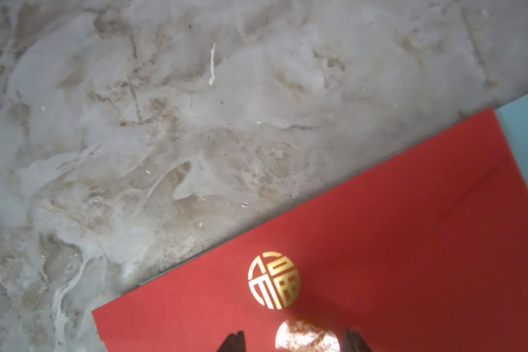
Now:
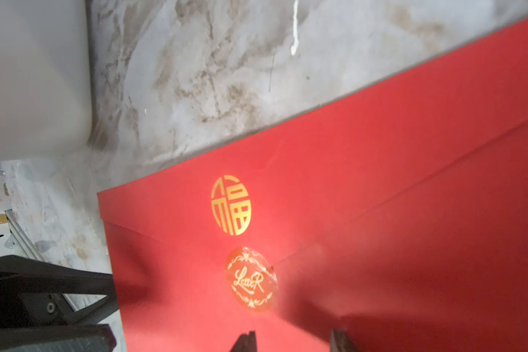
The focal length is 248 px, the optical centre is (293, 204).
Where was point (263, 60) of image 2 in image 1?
[185, 84]
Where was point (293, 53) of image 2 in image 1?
[210, 83]
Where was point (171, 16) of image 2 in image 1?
[87, 28]
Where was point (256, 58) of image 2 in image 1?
[179, 81]
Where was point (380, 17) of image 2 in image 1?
[269, 73]
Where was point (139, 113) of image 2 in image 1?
[32, 109]
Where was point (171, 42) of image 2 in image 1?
[86, 51]
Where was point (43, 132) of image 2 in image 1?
out of view
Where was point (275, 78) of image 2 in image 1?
[195, 98]
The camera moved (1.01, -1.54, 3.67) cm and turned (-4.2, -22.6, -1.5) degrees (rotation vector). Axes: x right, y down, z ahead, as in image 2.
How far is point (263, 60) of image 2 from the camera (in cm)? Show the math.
Same point in image 1: (185, 84)
Lens distortion: small, but non-square pixels can throw off triangulation
Depth ≈ 9.6 cm
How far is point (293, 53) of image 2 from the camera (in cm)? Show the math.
Same point in image 1: (210, 83)
Lens distortion: small, but non-square pixels can throw off triangulation
Depth ≈ 8.9 cm
